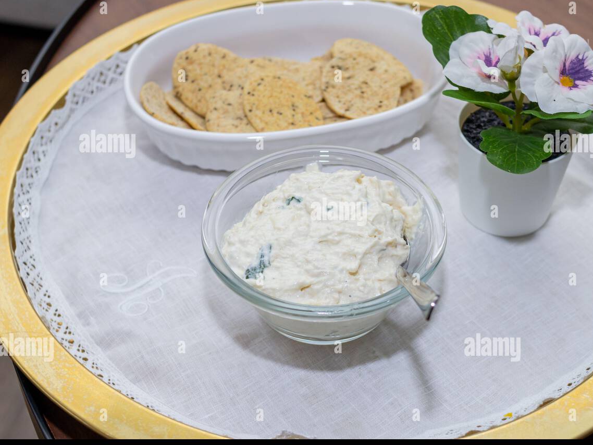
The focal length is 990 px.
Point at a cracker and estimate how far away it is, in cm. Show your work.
Pixel: (377, 54)
Endpoints: (336, 40), (411, 74)
Size in the image = √((411 - 336)² + (74 - 40)²) = 82 px
Real size ≈ 5.5 cm
Distance from the camera = focal length · real size / size in the image = 990 · 5.5 / 82 = 66.4 cm
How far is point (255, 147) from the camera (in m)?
0.587
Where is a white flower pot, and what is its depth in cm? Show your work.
Pixel: (505, 190)
Endpoints: (458, 167), (549, 213)
Size in the image = √((549 - 458)² + (213 - 167)²) = 102 px
Real size ≈ 5.9 cm
Distance from the camera = focal length · real size / size in the image = 990 · 5.9 / 102 = 57.3 cm
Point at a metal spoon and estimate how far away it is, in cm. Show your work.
Pixel: (417, 287)
Endpoints: (402, 237), (431, 313)
Size in the image = √((431 - 402)² + (313 - 237)²) = 81 px
Real size ≈ 4.0 cm
Distance from the camera = focal length · real size / size in the image = 990 · 4.0 / 81 = 48.9 cm
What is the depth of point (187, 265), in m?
0.572
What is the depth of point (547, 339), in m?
0.539
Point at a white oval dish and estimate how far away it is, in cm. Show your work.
Pixel: (289, 43)
Endpoints: (126, 92), (433, 57)
Size in the image = √((433 - 126)² + (92 - 57)²) = 309 px
Real size ≈ 20.6 cm
Distance from the camera = focal length · real size / size in the image = 990 · 20.6 / 309 = 66.0 cm
